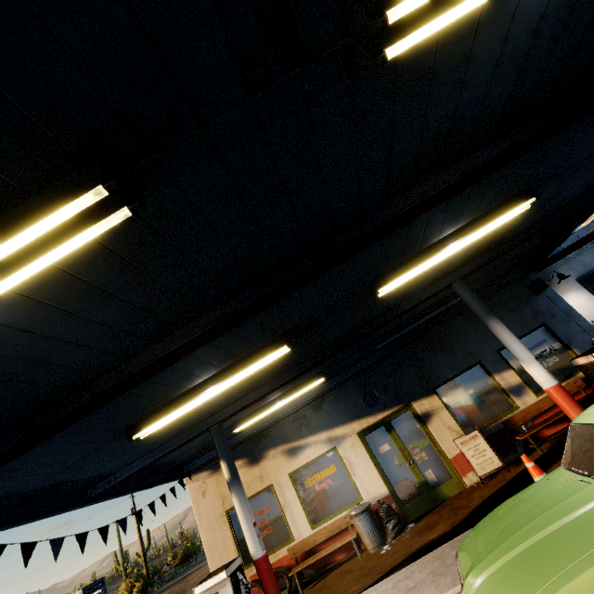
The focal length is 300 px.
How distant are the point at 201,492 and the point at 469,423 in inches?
339

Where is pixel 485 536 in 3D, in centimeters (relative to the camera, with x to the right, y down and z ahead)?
(216, 275, 340)

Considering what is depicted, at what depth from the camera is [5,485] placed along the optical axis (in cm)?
441

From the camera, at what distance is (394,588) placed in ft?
16.5

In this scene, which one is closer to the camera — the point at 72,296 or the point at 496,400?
the point at 72,296

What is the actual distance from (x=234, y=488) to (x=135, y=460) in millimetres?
2400

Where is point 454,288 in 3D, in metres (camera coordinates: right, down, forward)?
(3.44, -0.19, 6.49)

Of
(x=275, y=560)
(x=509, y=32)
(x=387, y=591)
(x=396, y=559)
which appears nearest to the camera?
(x=509, y=32)

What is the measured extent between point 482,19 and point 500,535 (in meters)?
4.70

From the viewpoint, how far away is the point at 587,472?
3.24m

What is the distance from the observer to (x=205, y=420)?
6.56 m

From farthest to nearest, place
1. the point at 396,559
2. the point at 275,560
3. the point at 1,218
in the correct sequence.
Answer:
the point at 275,560 > the point at 396,559 > the point at 1,218

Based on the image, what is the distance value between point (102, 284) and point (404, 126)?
8.98 ft

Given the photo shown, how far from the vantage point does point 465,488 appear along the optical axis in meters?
8.17

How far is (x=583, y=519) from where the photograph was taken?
269 centimetres

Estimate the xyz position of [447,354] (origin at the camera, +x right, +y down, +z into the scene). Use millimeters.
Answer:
(4828, 1827, 9508)

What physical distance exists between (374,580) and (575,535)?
17.6ft

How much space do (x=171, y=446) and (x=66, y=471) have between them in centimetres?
187

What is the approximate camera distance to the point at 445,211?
4.04 meters

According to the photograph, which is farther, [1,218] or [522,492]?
[522,492]

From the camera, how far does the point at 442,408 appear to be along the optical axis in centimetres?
897

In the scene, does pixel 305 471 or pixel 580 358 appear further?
pixel 305 471

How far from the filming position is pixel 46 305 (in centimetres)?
221
